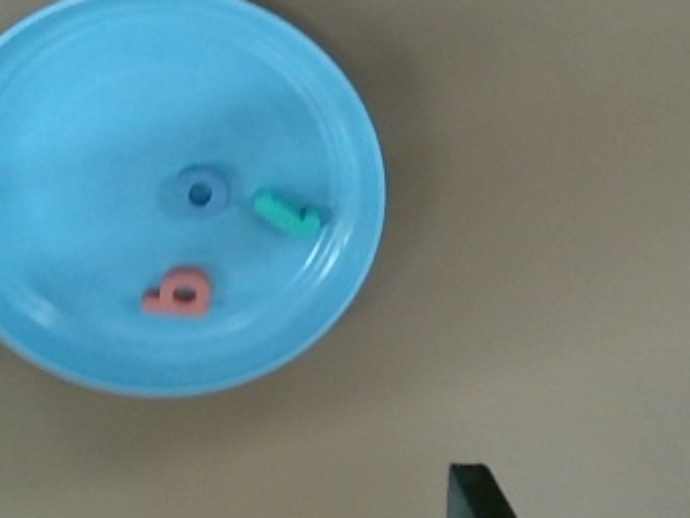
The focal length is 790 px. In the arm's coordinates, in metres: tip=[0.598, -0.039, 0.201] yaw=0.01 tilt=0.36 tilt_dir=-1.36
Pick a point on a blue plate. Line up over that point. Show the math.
Blue plate: at (108, 146)
Where the gripper would land: (209, 130)
Offset right in the image ≈ -0.045 m
Offset up in the image ≈ -0.006 m
Image right, in the arm's axes = (cos(yaw), sin(yaw)) = (cos(0.01), sin(0.01)) = (1.000, 0.010)
Image up, in the arm's axes = (-sin(yaw), cos(yaw)) = (-0.010, 1.000)
Move = offset right × image right + offset up × image up = -0.045 × (1.000, 0.010) + (-0.006) × (-0.010, 1.000) = (-0.045, -0.006) m
New position = tip + move = (0.598, -0.039) + (-0.045, -0.006) = (0.553, -0.045) m
Length of the move = √((-0.045)² + (-0.006)²) = 0.045 m
Lined up to begin with (within 0.02 m)? 0.045 ≥ 0.02, so no
